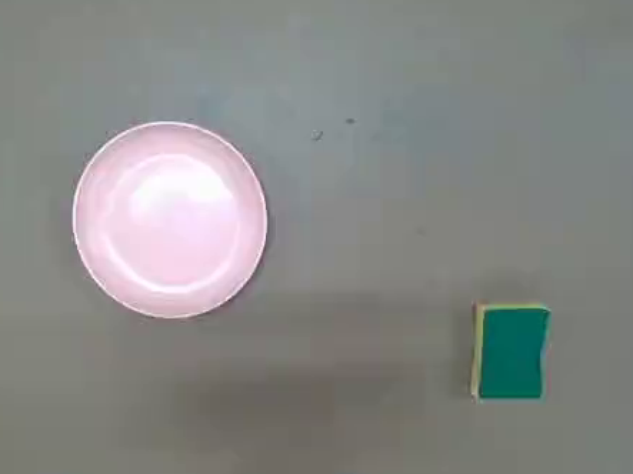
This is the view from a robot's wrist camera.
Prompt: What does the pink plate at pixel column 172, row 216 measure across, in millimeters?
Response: 199

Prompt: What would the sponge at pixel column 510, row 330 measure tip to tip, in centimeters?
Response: 10.2

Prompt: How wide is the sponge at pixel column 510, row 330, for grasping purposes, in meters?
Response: 0.069

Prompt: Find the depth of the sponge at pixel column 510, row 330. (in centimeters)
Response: 57.7

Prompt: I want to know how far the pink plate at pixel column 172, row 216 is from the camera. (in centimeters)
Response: 58.5

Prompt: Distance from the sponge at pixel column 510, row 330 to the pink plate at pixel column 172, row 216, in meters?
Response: 0.376

